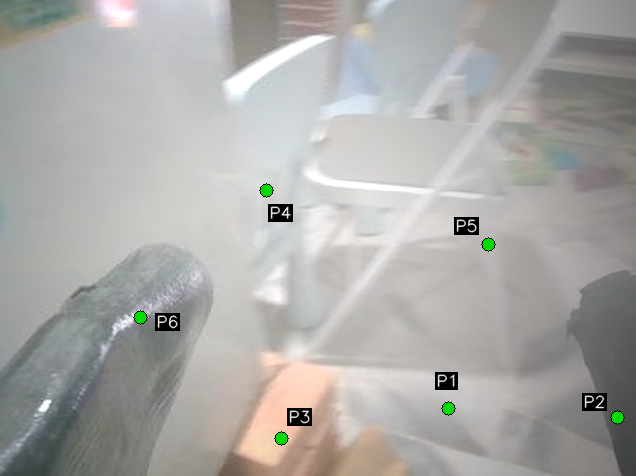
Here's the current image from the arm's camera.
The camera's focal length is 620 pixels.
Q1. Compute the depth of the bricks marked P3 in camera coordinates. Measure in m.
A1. around 0.866 m

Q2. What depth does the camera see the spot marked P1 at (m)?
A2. around 1.145 m

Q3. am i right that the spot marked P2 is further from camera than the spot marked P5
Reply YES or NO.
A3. NO

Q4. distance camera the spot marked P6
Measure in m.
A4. around 0.078 m

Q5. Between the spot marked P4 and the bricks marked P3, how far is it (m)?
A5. around 0.399 m

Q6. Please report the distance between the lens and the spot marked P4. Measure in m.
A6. around 1.024 m

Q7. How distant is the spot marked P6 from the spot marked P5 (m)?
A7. around 1.080 m

